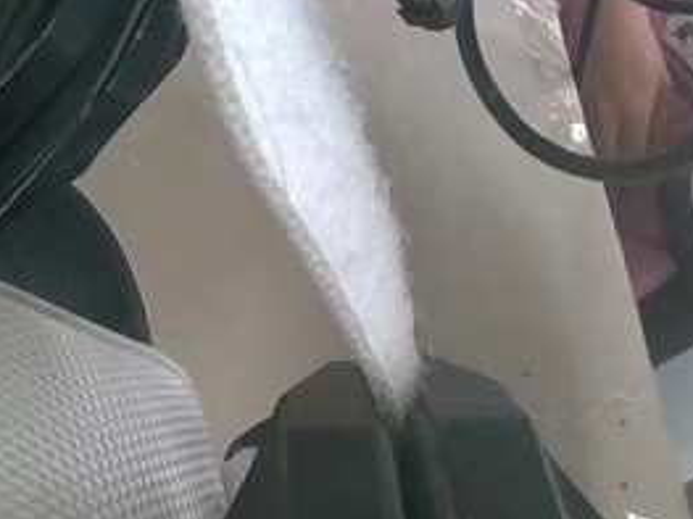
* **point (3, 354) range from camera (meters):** 0.117
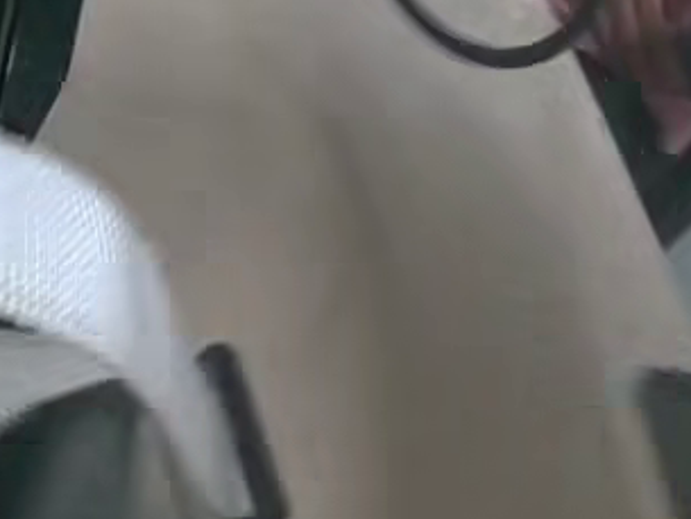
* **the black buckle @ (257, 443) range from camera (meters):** 0.150
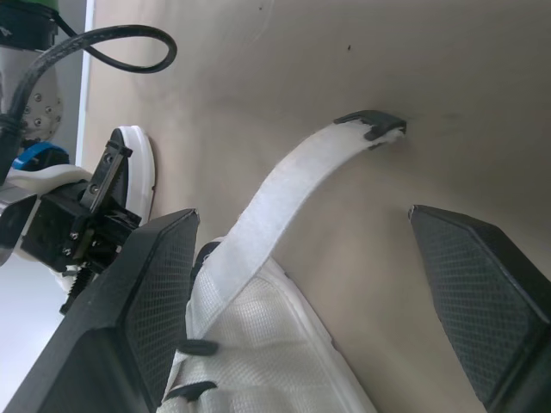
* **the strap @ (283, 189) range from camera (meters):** 0.109
